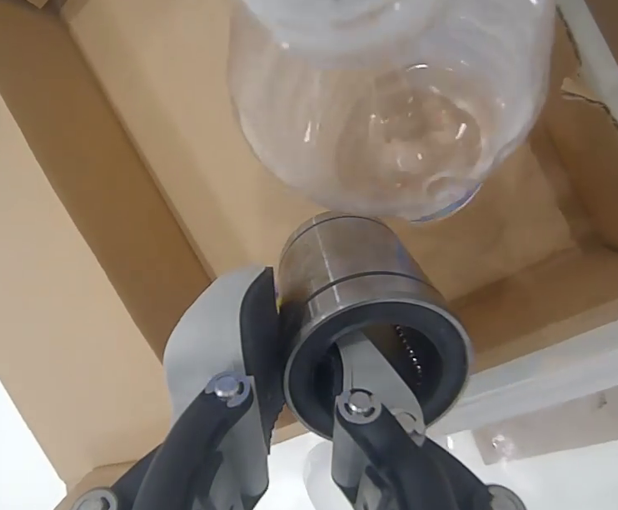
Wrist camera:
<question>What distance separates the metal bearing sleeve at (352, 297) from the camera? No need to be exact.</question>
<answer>Close to 11 centimeters.</answer>
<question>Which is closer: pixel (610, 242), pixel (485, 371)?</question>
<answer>The nearer one is pixel (485, 371).</answer>
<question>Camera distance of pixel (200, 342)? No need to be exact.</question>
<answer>Roughly 11 centimeters.</answer>
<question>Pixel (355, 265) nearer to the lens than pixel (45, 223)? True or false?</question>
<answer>true</answer>
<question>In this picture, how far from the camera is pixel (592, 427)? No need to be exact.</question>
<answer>I'd estimate 20 centimeters.</answer>
